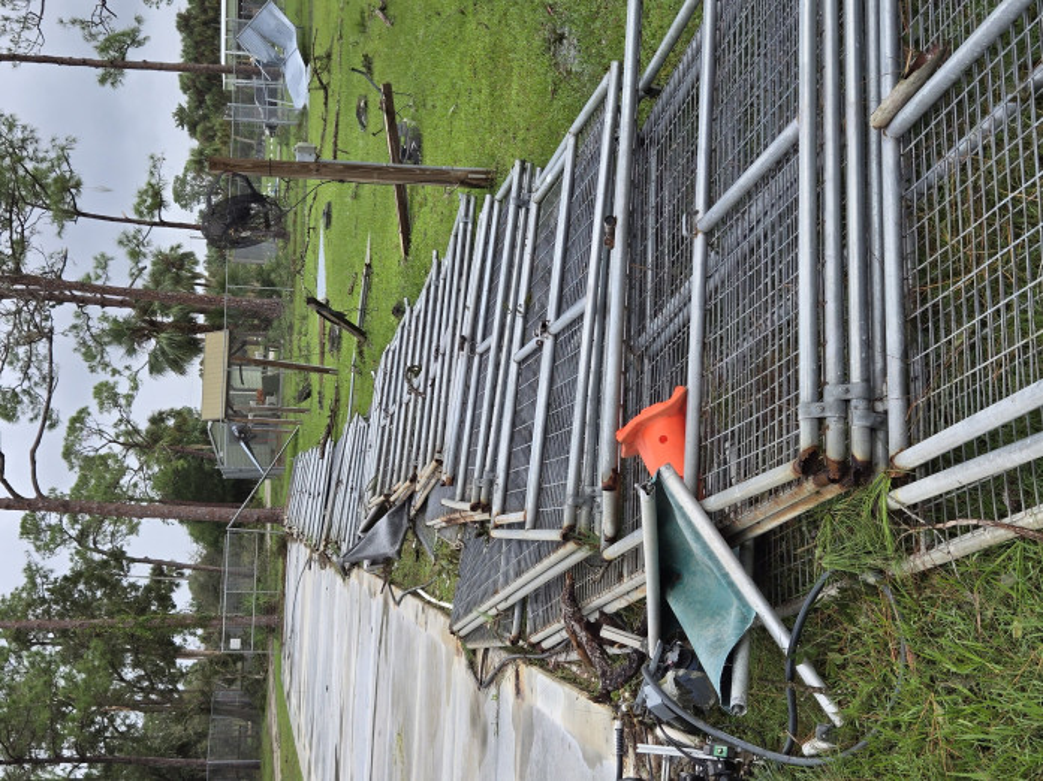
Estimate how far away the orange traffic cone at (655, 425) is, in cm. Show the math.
Endpoints: (681, 385), (681, 477)
True span ≈ 37.2 cm
Apparent span = 477 - 385 = 92 px
Focal length ≈ 930 px
Depth = focal length · true span / apparent span = 930 · 37.2 / 92 = 376.0 cm
